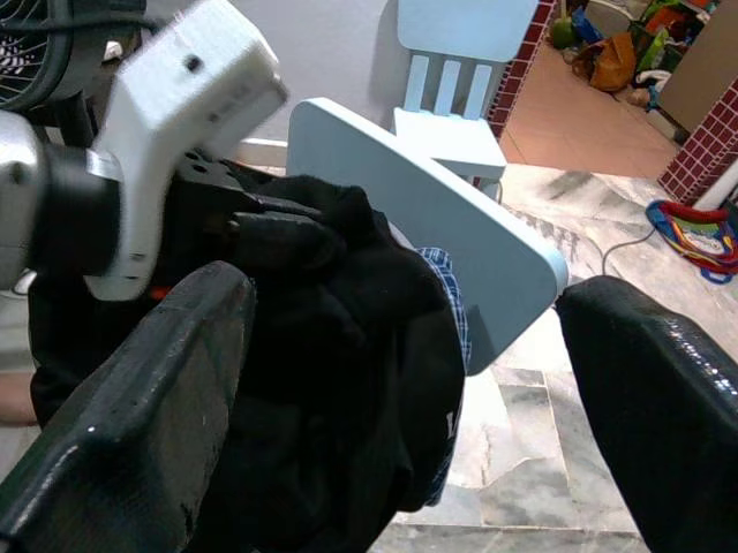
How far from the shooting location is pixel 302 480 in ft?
0.922

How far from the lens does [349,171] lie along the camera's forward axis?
519mm

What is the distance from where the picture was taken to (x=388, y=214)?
0.496 m

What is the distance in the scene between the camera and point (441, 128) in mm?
1298

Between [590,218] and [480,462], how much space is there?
1.031 m

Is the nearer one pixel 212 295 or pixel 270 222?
pixel 212 295

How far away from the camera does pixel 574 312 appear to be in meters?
0.094

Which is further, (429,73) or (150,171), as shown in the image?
(429,73)

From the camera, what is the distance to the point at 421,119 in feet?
4.336

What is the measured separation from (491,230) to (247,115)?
297 millimetres

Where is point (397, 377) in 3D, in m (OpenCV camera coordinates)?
(0.019, 0.068, 0.306)

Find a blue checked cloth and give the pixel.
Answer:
(451,282)

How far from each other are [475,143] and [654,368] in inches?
49.77

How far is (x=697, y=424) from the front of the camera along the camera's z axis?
63mm

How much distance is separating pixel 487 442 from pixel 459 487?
120 mm

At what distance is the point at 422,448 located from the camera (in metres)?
0.333

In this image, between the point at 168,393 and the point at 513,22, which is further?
the point at 513,22

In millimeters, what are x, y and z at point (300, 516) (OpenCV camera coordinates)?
(-40, 144, 278)
